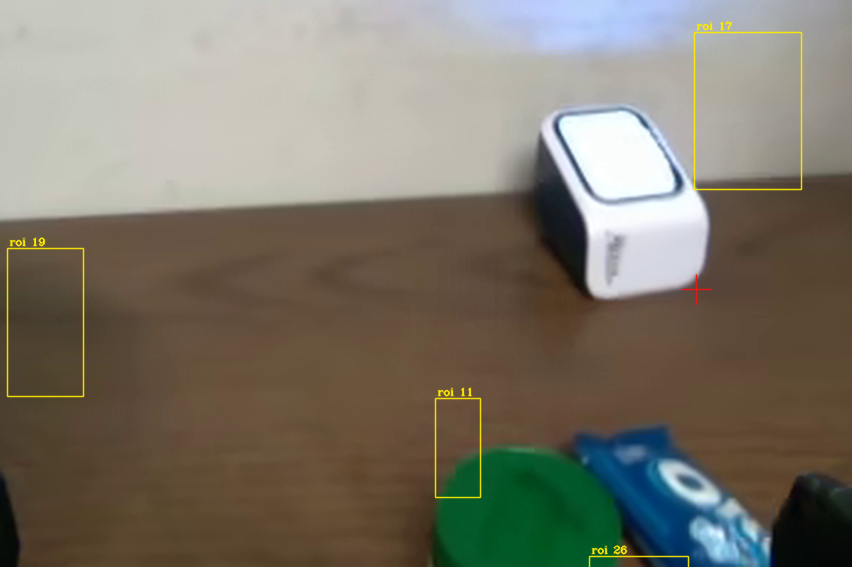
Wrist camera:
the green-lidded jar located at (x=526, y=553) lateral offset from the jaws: 4.8 cm right.
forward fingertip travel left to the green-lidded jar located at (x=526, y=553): 12.7 cm.
